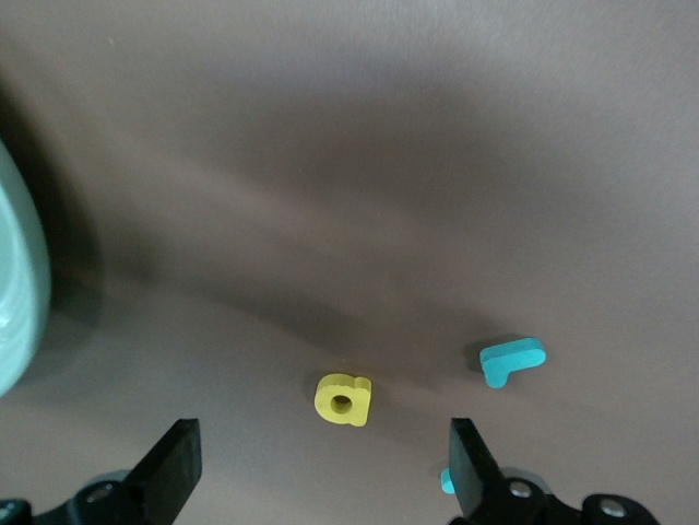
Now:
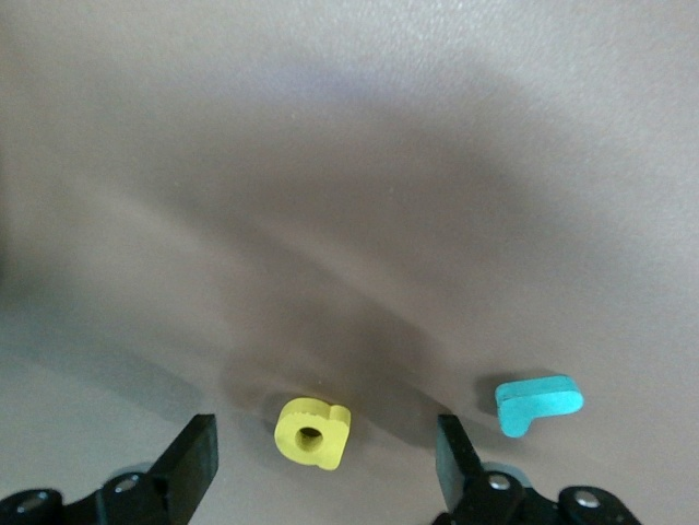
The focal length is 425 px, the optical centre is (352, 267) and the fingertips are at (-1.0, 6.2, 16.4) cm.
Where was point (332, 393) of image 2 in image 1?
[355, 367]
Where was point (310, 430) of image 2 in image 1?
[341, 397]
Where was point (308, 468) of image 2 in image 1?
[343, 426]
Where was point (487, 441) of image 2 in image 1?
[476, 393]
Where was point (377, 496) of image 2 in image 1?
[399, 442]
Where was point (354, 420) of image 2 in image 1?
[374, 386]
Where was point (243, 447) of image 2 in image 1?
[291, 415]
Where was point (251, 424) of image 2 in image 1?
[296, 397]
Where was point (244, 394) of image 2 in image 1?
[287, 375]
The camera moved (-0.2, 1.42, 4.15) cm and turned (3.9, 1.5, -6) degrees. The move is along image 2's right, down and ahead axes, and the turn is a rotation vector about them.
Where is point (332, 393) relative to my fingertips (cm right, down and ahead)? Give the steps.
Match in image 1: (355, 367)
Lens distortion: small
Without the rotation = (355, 367) rotated by (-3.9, -1.5, 6) degrees = (332, 397)
Disparity in y = 397 - 393 = 4 px, too small to triangulate
Estimated depth ≈ 14.6 cm
Right of the camera = (x - centre x) × depth / focal length = (332 - 352) × 14.6 / 425 = -0.7 cm
Down from the camera = (y - centre y) × depth / focal length = (393 - 267) × 14.6 / 425 = 4.3 cm
Offset = (right, down, depth) - fingertips = (-0.7, 4.3, 14.6) - (-1.0, 6.2, 16.4) = (0.3, -1.9, -1.8) cm
Is that point where the fingertips would close? no
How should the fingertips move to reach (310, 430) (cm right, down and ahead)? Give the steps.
Match in image 1: (341, 397)
Lens distortion: small
Without the rotation = (341, 397) rotated by (-3.9, -1.5, 6) degrees = (314, 427)
Disparity in x = 314 - 310 = 4 px, too small to triangulate
Estimated depth ≈ 15.4 cm
Right of the camera = (x - centre x) × depth / focal length = (310 - 352) × 15.4 / 425 = -1.5 cm
Down from the camera = (y - centre y) × depth / focal length = (430 - 267) × 15.4 / 425 = 5.9 cm
Offset = (right, down, depth) - fingertips = (-1.5, 5.9, 15.4) - (-1.0, 6.2, 16.4) = (-0.5, -0.3, -1.0) cm
Is that point where the fingertips would close? yes
